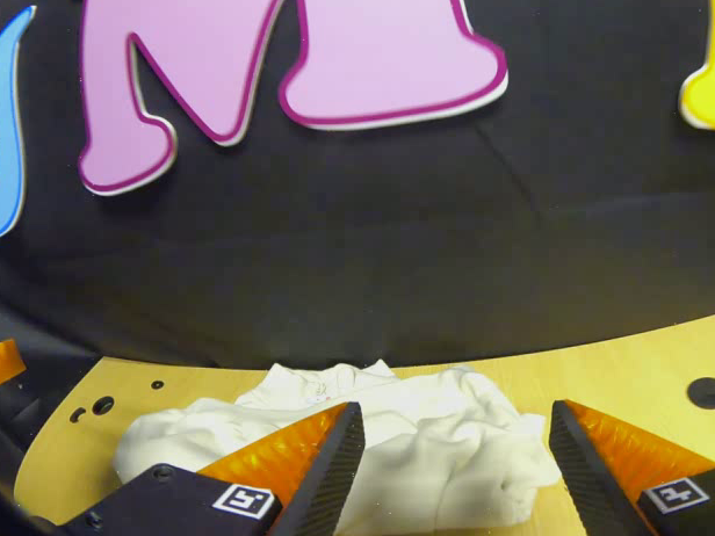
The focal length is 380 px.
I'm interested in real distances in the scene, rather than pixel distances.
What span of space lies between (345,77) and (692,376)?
48.6 centimetres

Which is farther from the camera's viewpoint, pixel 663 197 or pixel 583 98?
pixel 663 197

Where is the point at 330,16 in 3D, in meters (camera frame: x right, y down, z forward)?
(-0.029, -0.184, 0.192)

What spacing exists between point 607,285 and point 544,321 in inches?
3.29

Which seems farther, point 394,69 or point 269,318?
point 269,318

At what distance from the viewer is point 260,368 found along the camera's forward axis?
0.500 meters

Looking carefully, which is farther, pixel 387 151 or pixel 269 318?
pixel 269 318

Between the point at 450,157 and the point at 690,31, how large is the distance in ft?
0.803

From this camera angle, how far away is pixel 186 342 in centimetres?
47.6

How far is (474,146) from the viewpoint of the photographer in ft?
0.797

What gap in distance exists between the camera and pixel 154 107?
0.768 feet

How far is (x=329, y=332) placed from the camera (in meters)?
0.410

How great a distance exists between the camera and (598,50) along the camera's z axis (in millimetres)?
179

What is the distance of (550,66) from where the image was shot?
0.644 feet

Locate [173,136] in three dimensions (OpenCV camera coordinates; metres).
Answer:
(-0.147, -0.108, 0.245)

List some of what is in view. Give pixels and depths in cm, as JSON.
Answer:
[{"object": "garment", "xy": [391, 460], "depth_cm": 32.3}]

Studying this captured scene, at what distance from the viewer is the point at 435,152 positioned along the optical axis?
249 mm

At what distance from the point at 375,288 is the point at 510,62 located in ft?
0.814
